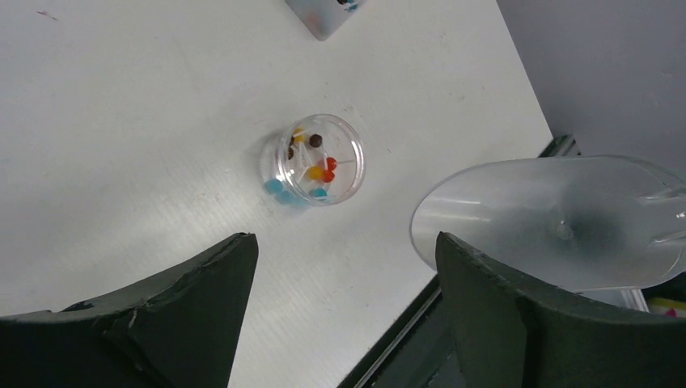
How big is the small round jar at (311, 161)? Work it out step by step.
True span ≈ 10.7 cm
Opposite edges: (261, 166), (362, 156)
Span in pixels = sqrt((362 - 261)^2 + (166 - 156)^2) = 101 px
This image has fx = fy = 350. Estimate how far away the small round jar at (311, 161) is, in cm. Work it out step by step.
Distance = focal length * true span / span in pixels = 350 * 10.7 / 101 = 37.1 cm
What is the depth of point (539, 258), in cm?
16.3
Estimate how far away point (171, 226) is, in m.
0.291
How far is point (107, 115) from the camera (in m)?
0.274
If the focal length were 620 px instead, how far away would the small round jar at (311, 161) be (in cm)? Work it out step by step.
Distance = focal length * true span / span in pixels = 620 * 10.7 / 101 = 65.7 cm
